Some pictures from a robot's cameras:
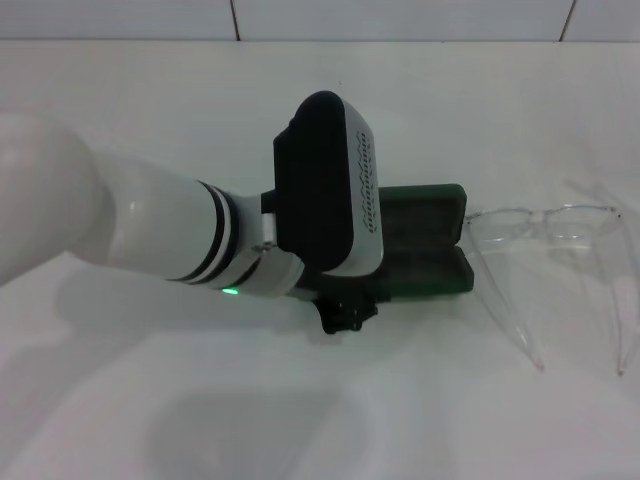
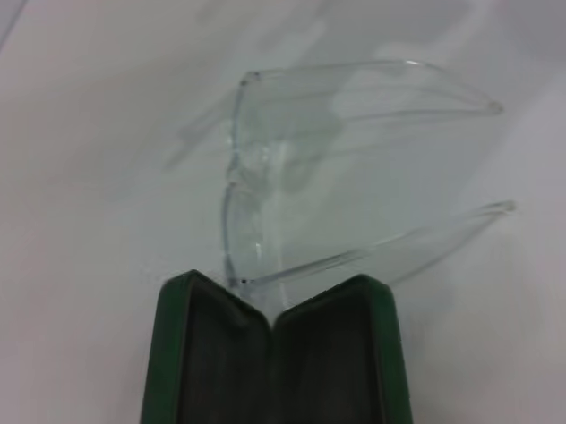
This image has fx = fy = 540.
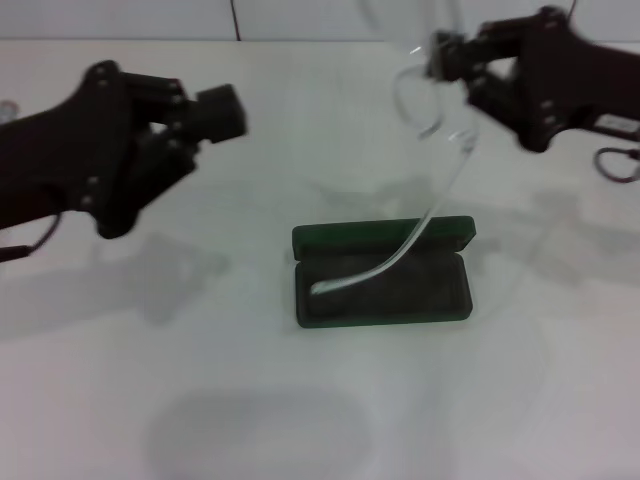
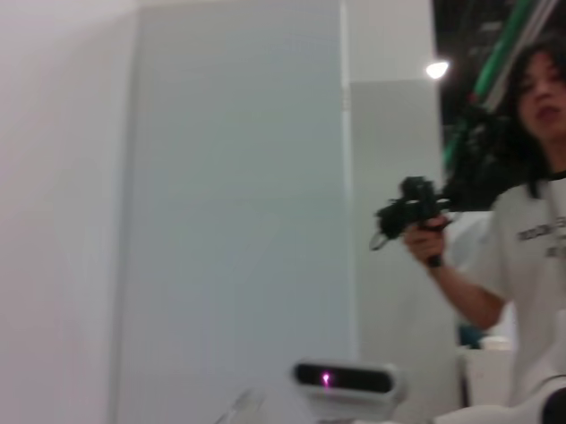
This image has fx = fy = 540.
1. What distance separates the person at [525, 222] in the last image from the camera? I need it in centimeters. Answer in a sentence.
The depth of the person at [525, 222] in the last image is 114.8 centimeters.
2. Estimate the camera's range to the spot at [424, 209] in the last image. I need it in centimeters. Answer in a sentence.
The spot at [424, 209] in the last image is at a depth of 103.8 centimeters.
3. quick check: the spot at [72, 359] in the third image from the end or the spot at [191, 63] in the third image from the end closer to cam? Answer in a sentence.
Out of the spot at [72, 359] in the third image from the end and the spot at [191, 63] in the third image from the end, closest to the camera is the spot at [72, 359] in the third image from the end.
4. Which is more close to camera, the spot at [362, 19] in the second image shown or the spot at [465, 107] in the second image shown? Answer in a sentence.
Checking the spot at [362, 19] in the second image shown against the spot at [465, 107] in the second image shown, the one with less depth is the spot at [465, 107] in the second image shown.
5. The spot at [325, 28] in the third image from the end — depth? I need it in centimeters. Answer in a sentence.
The picture puts the spot at [325, 28] in the third image from the end at a depth of 41.0 centimeters.
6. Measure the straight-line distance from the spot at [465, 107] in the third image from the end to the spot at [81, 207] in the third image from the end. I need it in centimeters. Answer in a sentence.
The actual distance between the spot at [465, 107] in the third image from the end and the spot at [81, 207] in the third image from the end is close to 25.9 centimeters.
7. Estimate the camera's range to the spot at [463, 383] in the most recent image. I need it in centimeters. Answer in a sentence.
Measured from the camera, the spot at [463, 383] in the most recent image is 170.2 centimeters away.
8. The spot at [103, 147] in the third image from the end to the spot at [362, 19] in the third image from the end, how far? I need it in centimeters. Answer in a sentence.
The estimated distance from the spot at [362, 19] in the third image from the end to the spot at [103, 147] in the third image from the end is 21.3 centimeters.
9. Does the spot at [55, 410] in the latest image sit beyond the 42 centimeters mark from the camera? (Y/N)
Y
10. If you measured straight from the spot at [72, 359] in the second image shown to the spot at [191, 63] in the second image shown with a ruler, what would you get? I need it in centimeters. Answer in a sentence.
The distance separating the spot at [72, 359] in the second image shown and the spot at [191, 63] in the second image shown is roughly 24.0 centimeters.
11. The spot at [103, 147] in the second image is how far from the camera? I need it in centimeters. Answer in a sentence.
By my estimate, the spot at [103, 147] in the second image is 40.6 centimeters from the camera.
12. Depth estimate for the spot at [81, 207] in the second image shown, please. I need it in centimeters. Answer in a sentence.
Looking through the camera, the spot at [81, 207] in the second image shown is about 37.6 centimeters away.
